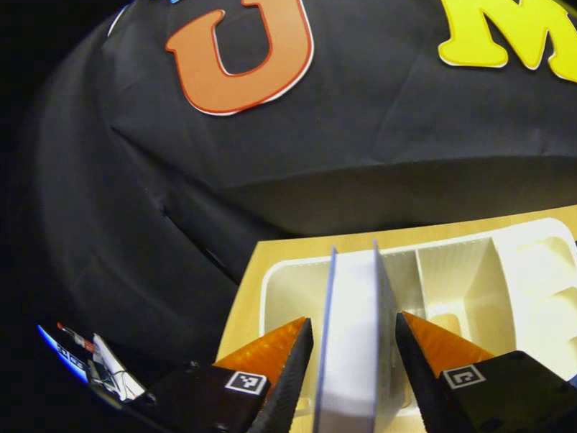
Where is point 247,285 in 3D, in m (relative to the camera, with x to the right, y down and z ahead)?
(-0.097, 0.168, 0.472)

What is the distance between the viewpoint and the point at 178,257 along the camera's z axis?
1.909 feet

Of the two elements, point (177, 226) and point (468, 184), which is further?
point (177, 226)

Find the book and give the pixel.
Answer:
(356, 345)

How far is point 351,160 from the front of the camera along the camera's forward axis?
0.335m

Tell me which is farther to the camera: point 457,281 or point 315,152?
point 315,152

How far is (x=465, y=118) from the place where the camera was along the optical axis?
219 millimetres

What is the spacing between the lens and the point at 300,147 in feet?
1.141

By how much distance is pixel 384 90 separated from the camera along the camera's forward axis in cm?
24.6

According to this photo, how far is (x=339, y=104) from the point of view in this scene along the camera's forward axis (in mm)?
282

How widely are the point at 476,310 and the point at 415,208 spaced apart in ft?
0.765

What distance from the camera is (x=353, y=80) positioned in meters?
0.251

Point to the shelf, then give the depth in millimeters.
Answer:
(542, 280), 93 millimeters

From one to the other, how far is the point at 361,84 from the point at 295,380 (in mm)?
352

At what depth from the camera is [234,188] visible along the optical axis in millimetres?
450

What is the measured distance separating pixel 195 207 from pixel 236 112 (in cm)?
30.2

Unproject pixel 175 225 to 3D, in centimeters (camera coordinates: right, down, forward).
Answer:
(-31.7, 2.6, 57.3)

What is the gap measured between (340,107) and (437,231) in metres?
0.321

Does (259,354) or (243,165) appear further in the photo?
(243,165)
